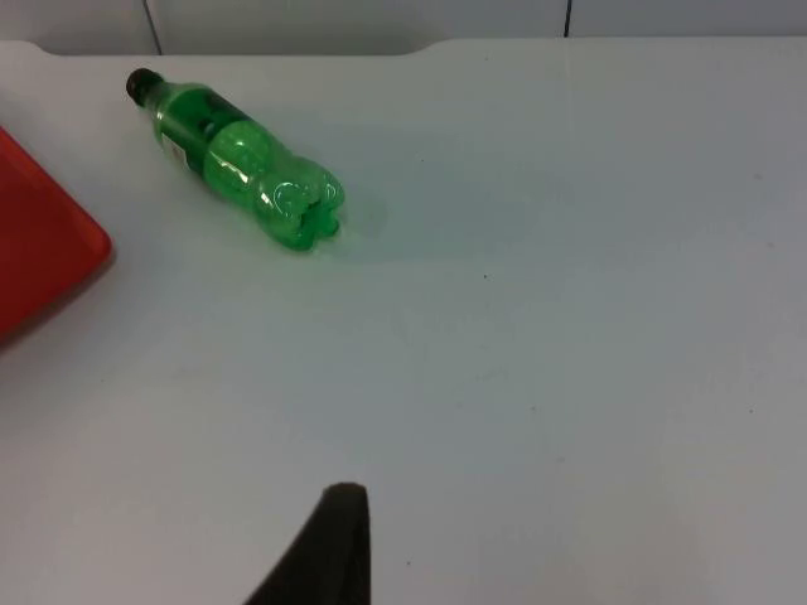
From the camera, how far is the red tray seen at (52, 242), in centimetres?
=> 56.9 cm
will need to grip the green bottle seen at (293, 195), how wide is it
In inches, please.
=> 2.2 in
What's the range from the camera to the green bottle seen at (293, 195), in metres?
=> 0.522 m
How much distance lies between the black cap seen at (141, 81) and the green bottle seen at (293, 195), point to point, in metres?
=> 0.212 m
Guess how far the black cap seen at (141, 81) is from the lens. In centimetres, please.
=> 63.5 cm
